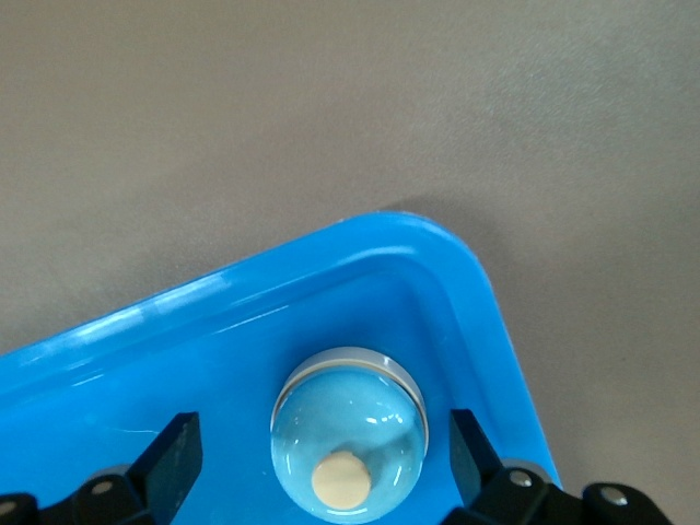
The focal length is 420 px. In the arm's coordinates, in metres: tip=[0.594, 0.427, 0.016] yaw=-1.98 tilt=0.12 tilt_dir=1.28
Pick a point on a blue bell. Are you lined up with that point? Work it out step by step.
Blue bell: at (348, 441)
Going straight down, the gripper lands at: (324, 418)
Offset right in the image: about 0.011 m
Offset up in the image: about 0.002 m
Image right, in the arm's axes = (cos(yaw), sin(yaw)) = (cos(-1.98), sin(-1.98)) = (-0.398, -0.917)
Image up, in the arm's axes = (-sin(yaw), cos(yaw)) = (0.917, -0.398)
Move = offset right * image right + offset up * image up = 0.011 * (-0.398, -0.917) + 0.002 * (0.917, -0.398) = (-0.003, -0.011) m
New position = tip + move = (0.594, 0.427) + (-0.003, -0.011) = (0.591, 0.416) m
Distance to move = sqrt((-0.003)^2 + (-0.011)^2) = 0.011 m
Lined up (within 0.02 m)? 0.011 < 0.02, so yes
